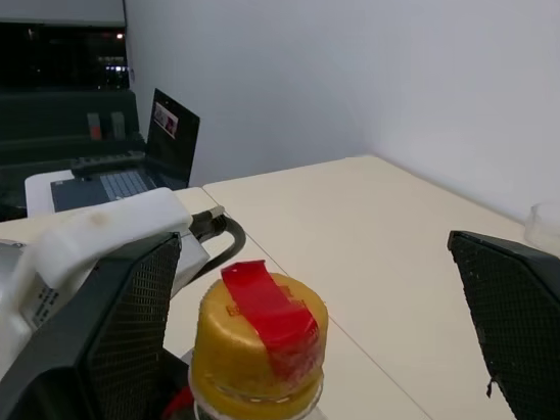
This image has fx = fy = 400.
How far is the cap near (262, 344) from where the picture was taken? I need it in millimetres. Return JSON. Answer: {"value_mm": 78}
Okay, the point at (241, 356) versus the point at (549, 235): which one's closer to the camera? Return JSON. Answer: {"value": "point at (241, 356)"}
How far into the scene is the point at (147, 293), counting from the camera? I need it in millimetres. Return JSON. Answer: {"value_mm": 77}
Tell me the distance from the camera to the point at (246, 393). I need it in millimetres. Return JSON. Answer: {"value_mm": 80}
What's the depth of the point at (128, 403) in this frame? I need it in millimetres. Return JSON. Answer: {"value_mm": 69}
In this picture, how far from the camera is the point at (362, 142)? I need it in millimetres. Return JSON. Answer: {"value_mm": 828}
What's the range from the camera to the point at (220, 217)? I need it in millimetres. Return JSON. Answer: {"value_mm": 140}
